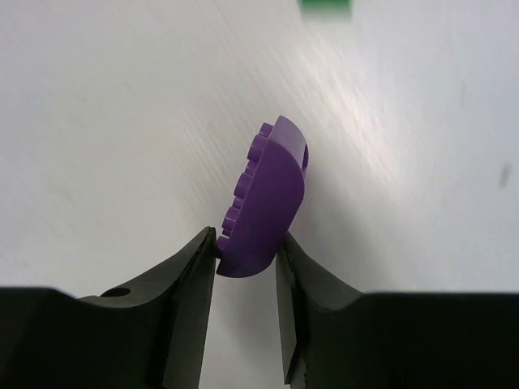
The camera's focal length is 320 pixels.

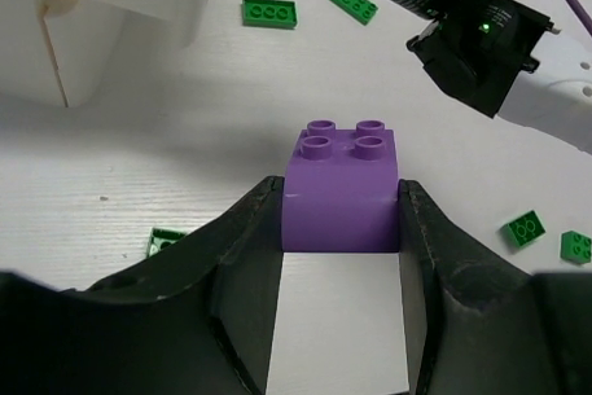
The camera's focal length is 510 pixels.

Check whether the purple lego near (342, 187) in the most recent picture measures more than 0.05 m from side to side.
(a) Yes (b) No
b

